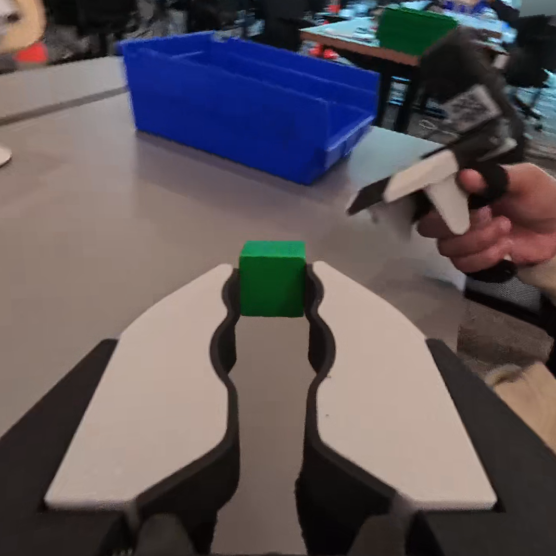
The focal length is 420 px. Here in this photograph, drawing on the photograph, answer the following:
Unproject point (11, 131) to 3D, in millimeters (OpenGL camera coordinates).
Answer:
(-329, 179, -526)

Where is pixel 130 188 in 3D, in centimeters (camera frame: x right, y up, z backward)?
(-15.9, 9.5, -45.5)

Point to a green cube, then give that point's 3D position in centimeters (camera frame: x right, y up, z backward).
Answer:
[272, 279], at (-0.2, -0.1, -13.0)

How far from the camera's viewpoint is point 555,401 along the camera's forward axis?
15.18 inches

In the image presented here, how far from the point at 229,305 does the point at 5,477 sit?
0.06m

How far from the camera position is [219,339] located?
0.310 feet

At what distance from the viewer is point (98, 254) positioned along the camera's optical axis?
0.35 m

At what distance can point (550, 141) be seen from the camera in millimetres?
3692

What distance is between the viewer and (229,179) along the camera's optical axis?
50.7cm

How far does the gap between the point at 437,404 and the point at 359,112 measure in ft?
2.03

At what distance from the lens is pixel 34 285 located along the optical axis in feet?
1.03

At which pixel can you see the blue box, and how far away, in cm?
[248, 108], 48.9 cm

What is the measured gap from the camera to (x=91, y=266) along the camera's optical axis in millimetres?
340

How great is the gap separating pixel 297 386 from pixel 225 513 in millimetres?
92

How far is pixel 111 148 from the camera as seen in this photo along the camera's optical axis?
53.0 cm
